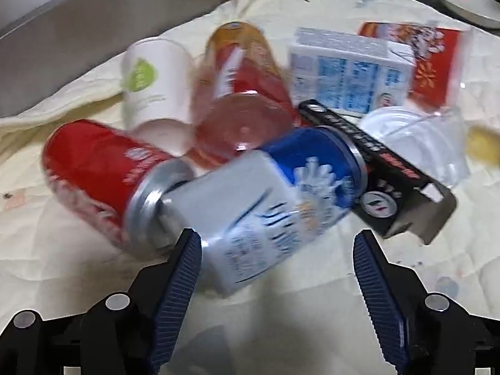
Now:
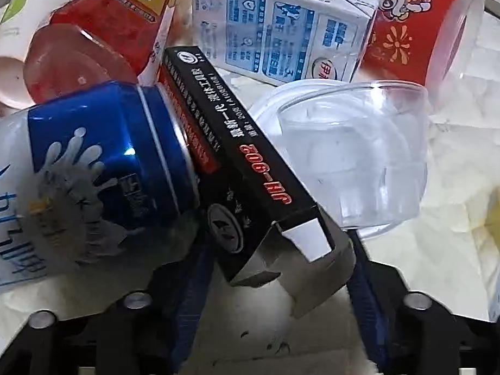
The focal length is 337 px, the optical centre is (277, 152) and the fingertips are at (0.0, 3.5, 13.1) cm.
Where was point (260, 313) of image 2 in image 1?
[401, 250]
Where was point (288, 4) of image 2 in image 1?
[361, 62]
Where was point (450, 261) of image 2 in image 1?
[488, 203]
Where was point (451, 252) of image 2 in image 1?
[487, 197]
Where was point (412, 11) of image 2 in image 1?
[433, 52]
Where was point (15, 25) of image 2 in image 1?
[156, 92]
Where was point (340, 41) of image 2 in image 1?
[396, 81]
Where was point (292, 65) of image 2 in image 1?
[364, 100]
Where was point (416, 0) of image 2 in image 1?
[433, 44]
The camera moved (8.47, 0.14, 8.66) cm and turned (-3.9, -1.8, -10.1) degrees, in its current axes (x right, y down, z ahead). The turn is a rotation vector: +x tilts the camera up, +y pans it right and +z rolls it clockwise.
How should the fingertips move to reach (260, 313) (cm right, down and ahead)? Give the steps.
Same point in image 1: (401, 250)
Lens distortion: too large to triangulate
Depth ≈ 12.2 cm
Right of the camera ≈ -0.7 cm
Down from the camera ≈ 6.4 cm
From the fingertips = (right, down, depth) - fingertips = (-0.7, 6.4, 12.2) - (0.0, 3.5, 13.1) = (-0.7, 2.9, -0.9) cm
Would closing now pinch that exact spot? no
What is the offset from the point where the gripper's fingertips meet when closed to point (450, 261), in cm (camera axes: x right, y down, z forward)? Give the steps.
Same point in image 1: (488, 203)
Lens distortion: too large to triangulate
Depth ≈ 14.3 cm
Right of the camera ≈ 8.5 cm
Down from the camera ≈ 5.4 cm
From the fingertips = (right, down, depth) - fingertips = (8.5, 5.4, 14.3) - (0.0, 3.5, 13.1) = (8.5, 1.9, 1.2) cm
Would closing now pinch that exact spot? no
